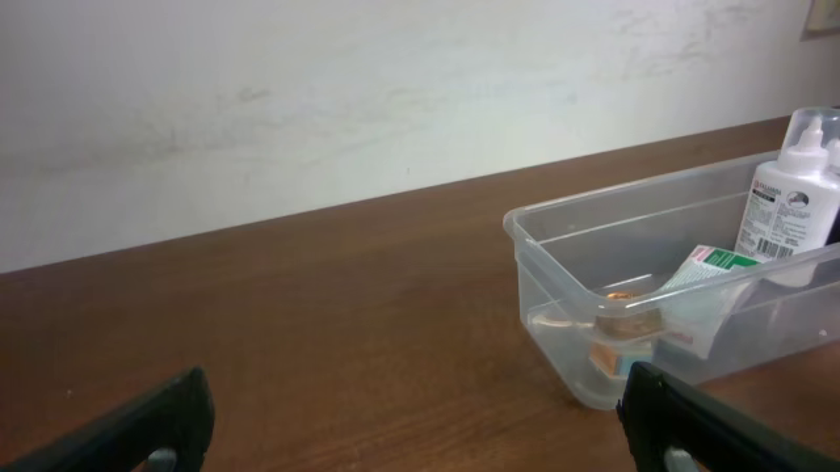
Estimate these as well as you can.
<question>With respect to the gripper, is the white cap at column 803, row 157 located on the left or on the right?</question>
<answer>Right.</answer>
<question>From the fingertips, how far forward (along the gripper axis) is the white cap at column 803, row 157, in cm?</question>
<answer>24.7 centimeters.</answer>
